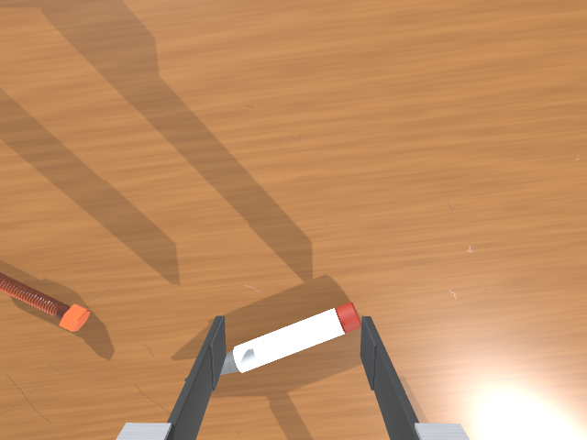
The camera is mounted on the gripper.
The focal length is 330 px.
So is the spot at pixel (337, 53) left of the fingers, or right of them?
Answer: Right
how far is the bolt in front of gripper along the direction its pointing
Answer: 0.5 inches
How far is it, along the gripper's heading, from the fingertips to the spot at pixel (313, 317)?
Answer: 0.6 inches
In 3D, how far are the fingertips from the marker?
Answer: 0.5 inches
